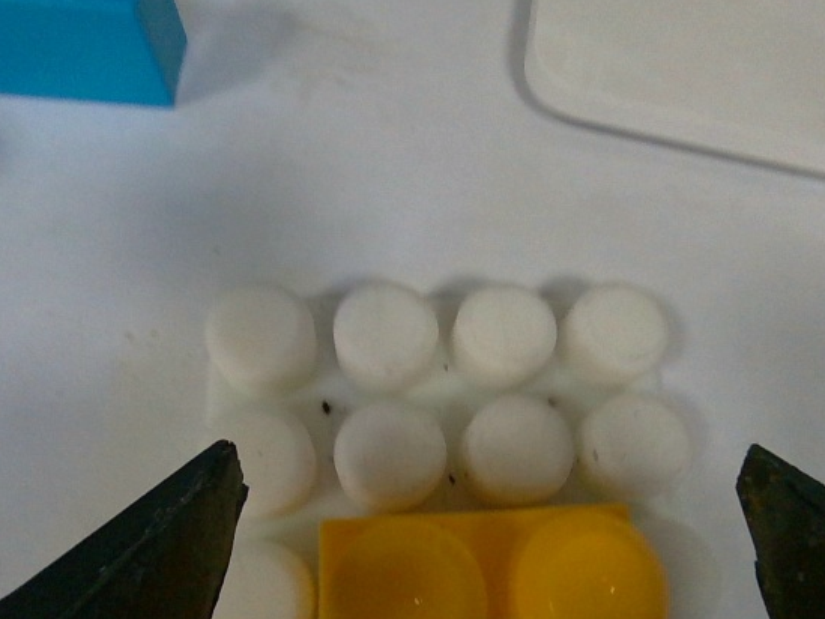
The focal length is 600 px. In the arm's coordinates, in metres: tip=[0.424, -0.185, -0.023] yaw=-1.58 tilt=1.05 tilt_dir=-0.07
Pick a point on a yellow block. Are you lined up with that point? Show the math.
Yellow block: pixel (481, 594)
Going straight down, the gripper lands at: (442, 530)
Offset right in the image ≈ -0.001 m
Offset up in the image ≈ -0.020 m
Image right, in the arm's axes = (cos(yaw), sin(yaw)) = (cos(-1.58), sin(-1.58)) = (-0.009, -1.000)
Image up, in the arm's axes = (-sin(yaw), cos(yaw)) = (1.000, -0.009)
Move = offset right × image right + offset up × image up = -0.001 × (-0.009, -1.000) + (-0.020) × (1.000, -0.009) = (-0.020, 0.001) m
Goal = tip + move = (0.424, -0.185) + (-0.020, 0.001) = (0.404, -0.184) m
Distance to move = √((-0.020)² + 0.001²) = 0.02002 m
Lined up (within 0.02 m)? 0.02002 ≥ 0.02, so no
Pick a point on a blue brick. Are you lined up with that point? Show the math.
Blue brick: pixel (60, 42)
Going straight down, the gripper lands at: (442, 530)
Offset right in the image ≈ -0.116 m
Offset up in the image ≈ 0.129 m
Image right, in the arm's axes = (cos(yaw), sin(yaw)) = (cos(-1.58), sin(-1.58)) = (-0.009, -1.000)
Image up, in the arm's axes = (-sin(yaw), cos(yaw)) = (1.000, -0.009)
Move = offset right × image right + offset up × image up = -0.116 × (-0.009, -1.000) + 0.129 × (1.000, -0.009) = (0.130, 0.115) m
Goal = tip + move = (0.424, -0.185) + (0.130, 0.115) = (0.554, -0.070) m
Distance to move = √(0.130² + 0.115²) = 0.174 m
Lined up (within 0.02 m)? 0.174 ≥ 0.02, so no
